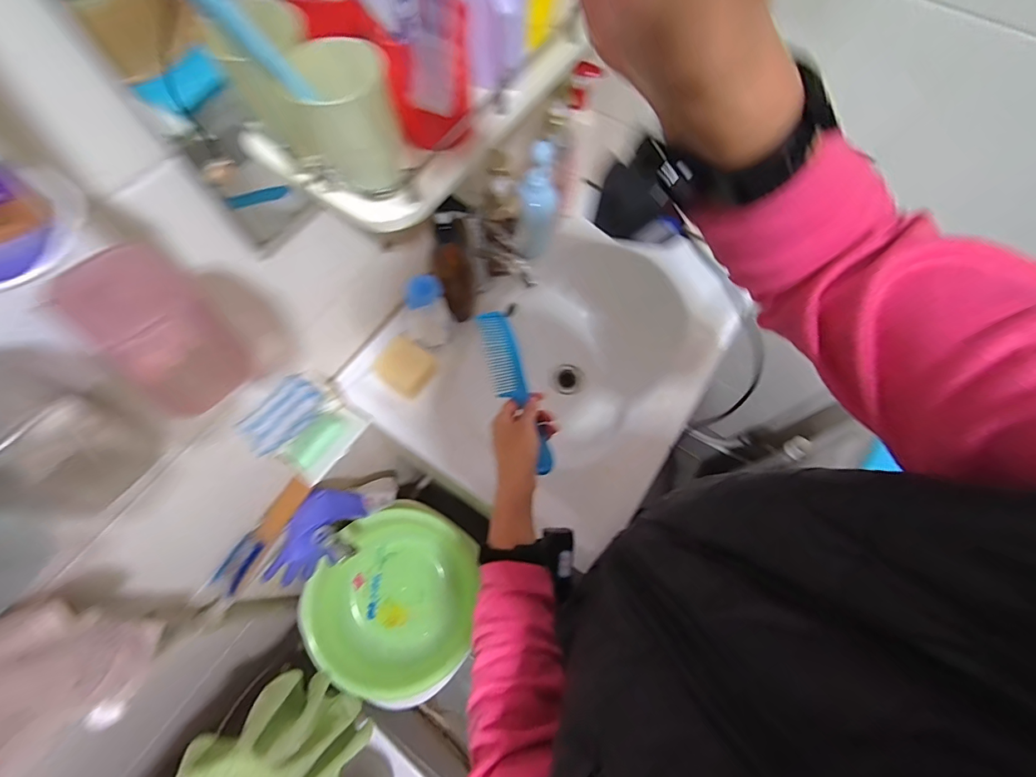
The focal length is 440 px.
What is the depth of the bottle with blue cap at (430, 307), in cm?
64.7
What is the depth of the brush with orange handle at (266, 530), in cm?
69.1
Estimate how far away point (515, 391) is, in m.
0.54
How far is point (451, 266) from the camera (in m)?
0.63
